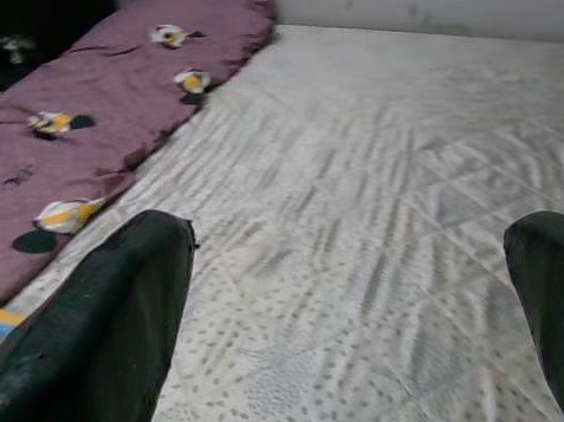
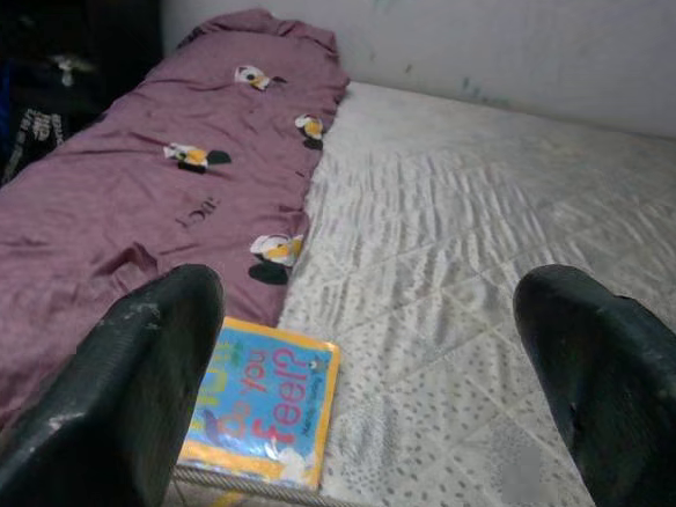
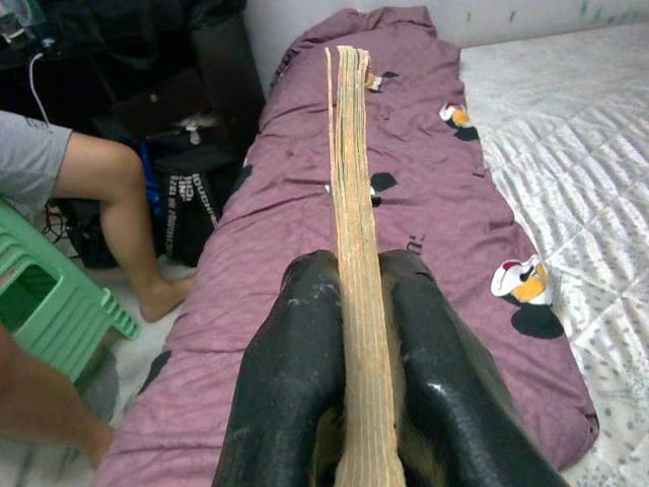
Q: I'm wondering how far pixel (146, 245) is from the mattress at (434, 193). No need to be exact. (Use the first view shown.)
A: Looks like 694 mm.
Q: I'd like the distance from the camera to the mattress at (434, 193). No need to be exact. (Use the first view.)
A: Roughly 725 mm.
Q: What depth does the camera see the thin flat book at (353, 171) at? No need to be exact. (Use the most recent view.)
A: That's 104 mm.
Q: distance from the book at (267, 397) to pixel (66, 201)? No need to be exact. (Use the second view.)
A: Best guess: 492 mm.
